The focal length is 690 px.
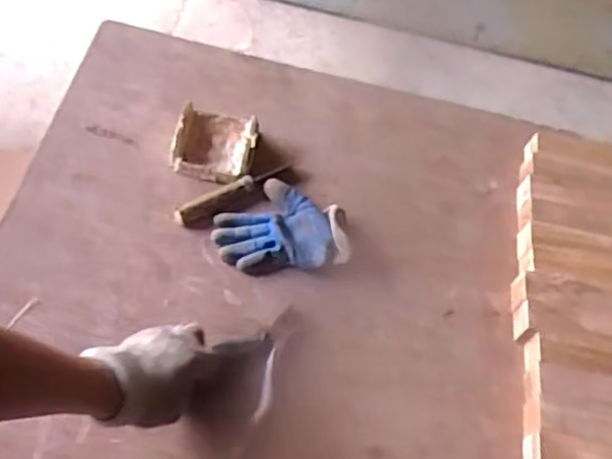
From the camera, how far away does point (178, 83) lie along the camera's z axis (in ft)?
3.387

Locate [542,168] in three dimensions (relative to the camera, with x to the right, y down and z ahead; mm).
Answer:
(340, -88, 1007)

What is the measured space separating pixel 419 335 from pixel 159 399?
356 mm

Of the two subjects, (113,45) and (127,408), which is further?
(113,45)

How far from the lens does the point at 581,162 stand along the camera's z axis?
1026 mm

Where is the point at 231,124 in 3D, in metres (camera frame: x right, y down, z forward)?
(-0.106, -0.150, 0.977)

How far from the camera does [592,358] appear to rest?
847mm

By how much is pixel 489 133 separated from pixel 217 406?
59.4 centimetres

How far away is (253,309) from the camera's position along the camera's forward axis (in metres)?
0.846

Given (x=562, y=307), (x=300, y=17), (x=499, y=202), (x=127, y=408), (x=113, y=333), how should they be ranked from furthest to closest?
(x=300, y=17)
(x=499, y=202)
(x=562, y=307)
(x=113, y=333)
(x=127, y=408)

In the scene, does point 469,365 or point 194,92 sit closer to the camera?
point 469,365

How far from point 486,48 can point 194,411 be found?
180.3 centimetres

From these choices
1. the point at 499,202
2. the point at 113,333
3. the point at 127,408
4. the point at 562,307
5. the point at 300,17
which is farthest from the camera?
the point at 300,17

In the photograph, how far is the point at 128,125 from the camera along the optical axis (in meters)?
0.962

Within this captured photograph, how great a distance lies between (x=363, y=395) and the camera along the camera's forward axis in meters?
0.804

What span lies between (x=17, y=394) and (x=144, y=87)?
0.600 m

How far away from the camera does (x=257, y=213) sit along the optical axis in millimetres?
909

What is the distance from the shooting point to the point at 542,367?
82.9cm

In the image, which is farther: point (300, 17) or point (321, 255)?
point (300, 17)

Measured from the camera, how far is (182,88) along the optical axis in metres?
1.029

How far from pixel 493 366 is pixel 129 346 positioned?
451mm

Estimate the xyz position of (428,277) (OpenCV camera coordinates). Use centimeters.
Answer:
(16.5, 6.5, 93.2)

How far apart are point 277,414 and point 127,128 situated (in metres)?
0.455
